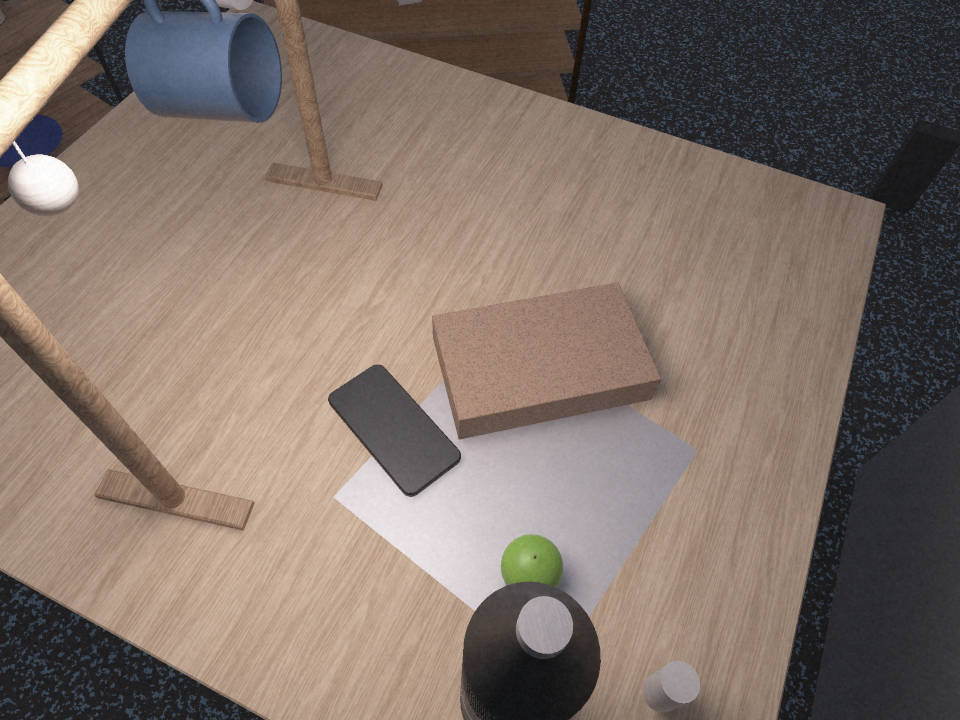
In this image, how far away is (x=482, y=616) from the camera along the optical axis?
448 mm

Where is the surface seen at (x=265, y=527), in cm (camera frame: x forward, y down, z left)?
(72.5, 17.2, 22.0)

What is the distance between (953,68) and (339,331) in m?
2.433

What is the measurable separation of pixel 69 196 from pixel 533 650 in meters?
0.407

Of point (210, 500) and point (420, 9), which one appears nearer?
point (210, 500)

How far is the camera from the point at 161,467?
0.669m

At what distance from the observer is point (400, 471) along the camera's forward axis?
0.754 metres

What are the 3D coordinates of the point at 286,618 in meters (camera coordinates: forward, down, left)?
(0.678, 0.248, 0.186)

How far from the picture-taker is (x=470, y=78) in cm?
112.6

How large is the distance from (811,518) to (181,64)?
2.456 feet

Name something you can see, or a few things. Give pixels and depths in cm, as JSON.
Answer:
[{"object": "box", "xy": [542, 359], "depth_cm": 78.9}, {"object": "bottle", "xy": [528, 656], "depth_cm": 39.4}]

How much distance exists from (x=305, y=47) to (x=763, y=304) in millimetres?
637

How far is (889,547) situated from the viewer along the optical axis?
48.52 inches

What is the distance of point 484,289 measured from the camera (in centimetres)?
90.0

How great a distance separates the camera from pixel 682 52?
231.2 centimetres

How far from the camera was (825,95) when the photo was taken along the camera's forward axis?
221.6 cm

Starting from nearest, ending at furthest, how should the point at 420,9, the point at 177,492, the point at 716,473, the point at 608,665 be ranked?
the point at 608,665 → the point at 177,492 → the point at 716,473 → the point at 420,9

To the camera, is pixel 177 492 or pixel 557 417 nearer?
pixel 177 492
